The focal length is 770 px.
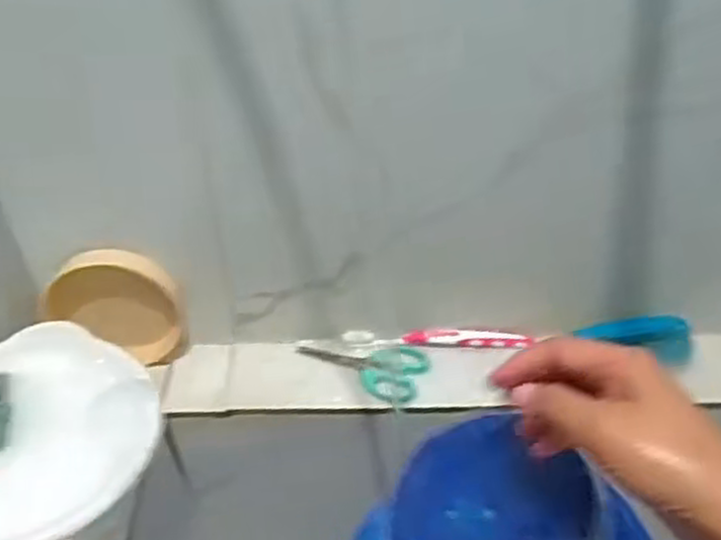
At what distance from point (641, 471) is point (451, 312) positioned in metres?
0.411

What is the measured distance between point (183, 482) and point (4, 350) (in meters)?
0.207

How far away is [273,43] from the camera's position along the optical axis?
57.5 cm

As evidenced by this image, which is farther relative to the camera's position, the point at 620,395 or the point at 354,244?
the point at 354,244

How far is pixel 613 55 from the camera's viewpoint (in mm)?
562

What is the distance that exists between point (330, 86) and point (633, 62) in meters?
0.226

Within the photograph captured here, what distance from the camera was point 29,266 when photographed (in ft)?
2.209

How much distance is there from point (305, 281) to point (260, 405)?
11.8 cm

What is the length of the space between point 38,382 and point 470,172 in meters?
0.387

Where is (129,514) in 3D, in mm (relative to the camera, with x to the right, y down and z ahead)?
(-184, 195, 612)

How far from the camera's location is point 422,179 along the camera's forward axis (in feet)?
2.124

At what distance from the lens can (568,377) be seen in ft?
1.231

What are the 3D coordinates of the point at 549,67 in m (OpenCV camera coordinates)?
(0.141, -0.152, 0.576)

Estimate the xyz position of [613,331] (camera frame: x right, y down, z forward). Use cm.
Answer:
(23.9, 5.8, 72.9)

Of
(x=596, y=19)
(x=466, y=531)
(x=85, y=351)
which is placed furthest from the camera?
(x=85, y=351)

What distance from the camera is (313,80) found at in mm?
593

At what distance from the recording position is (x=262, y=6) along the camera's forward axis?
0.563m

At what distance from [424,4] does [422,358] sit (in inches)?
12.39

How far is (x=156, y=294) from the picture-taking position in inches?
27.09

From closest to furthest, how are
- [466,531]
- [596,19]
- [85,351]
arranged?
[466,531] → [596,19] → [85,351]

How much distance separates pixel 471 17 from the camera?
0.571 metres

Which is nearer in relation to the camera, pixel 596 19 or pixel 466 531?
pixel 466 531

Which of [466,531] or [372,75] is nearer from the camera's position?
[466,531]
